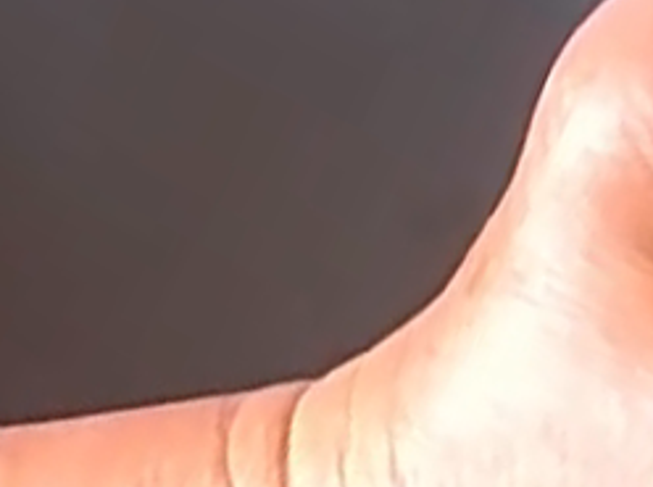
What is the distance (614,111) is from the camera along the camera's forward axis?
173mm

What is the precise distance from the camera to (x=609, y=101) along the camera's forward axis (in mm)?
173

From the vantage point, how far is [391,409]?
202 mm

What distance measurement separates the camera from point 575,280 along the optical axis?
180 mm

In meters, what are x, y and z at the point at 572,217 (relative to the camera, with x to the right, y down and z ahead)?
(0.026, -0.003, 0.179)

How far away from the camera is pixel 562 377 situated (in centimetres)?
18.2

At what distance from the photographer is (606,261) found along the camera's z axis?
0.177m

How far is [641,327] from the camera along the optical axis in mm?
176

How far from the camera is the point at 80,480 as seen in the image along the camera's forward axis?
0.728ft

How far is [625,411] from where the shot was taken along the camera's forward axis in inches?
6.99
